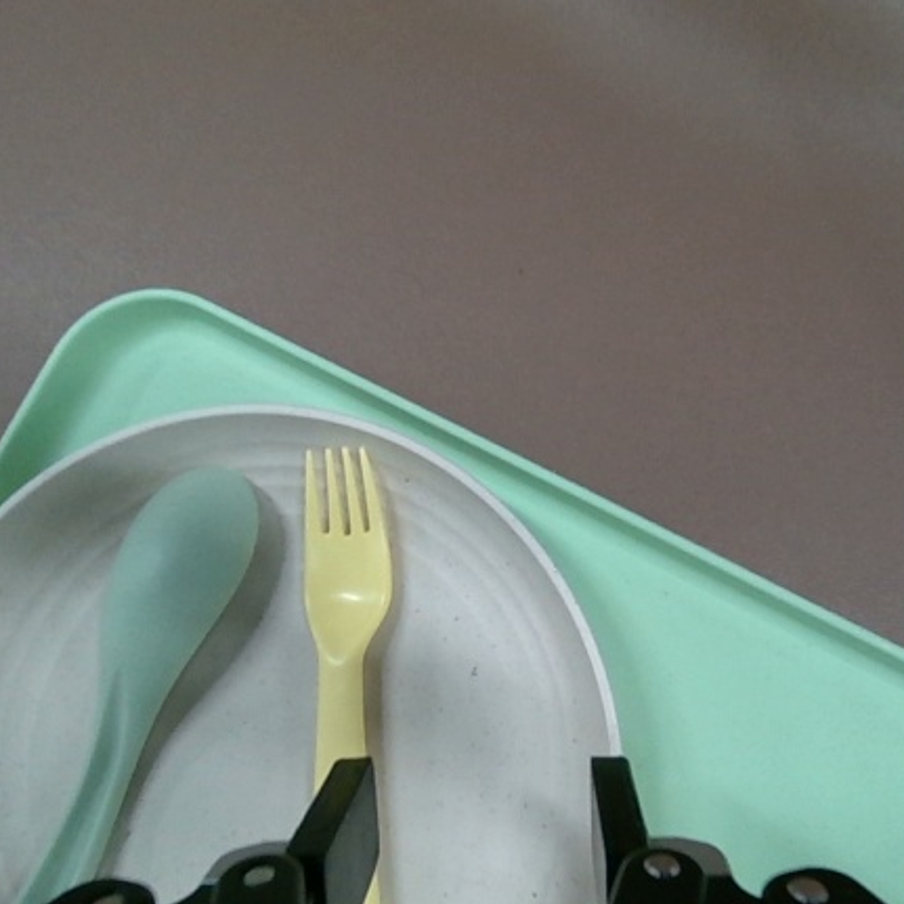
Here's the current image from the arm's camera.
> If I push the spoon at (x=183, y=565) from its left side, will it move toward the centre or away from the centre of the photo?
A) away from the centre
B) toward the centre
B
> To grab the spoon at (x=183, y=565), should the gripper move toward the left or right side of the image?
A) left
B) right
A
